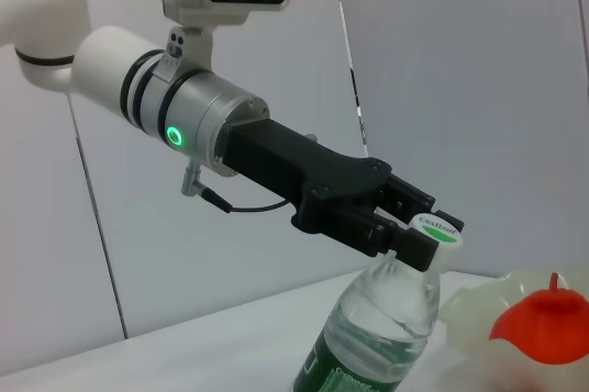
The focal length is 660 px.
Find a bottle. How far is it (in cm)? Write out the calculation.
Position in the image: (377, 331)
Opposite edges: (333, 308), (413, 362)
Apparent size = sqrt((413 - 333)^2 + (362 - 308)^2) = 97 px
Actual size ≈ 5.8 cm
Depth = focal length * actual size / apparent size = 660 * 5.8 / 97 = 39.5 cm
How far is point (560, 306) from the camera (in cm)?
47.5
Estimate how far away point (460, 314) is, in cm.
55.6
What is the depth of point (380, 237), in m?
0.369
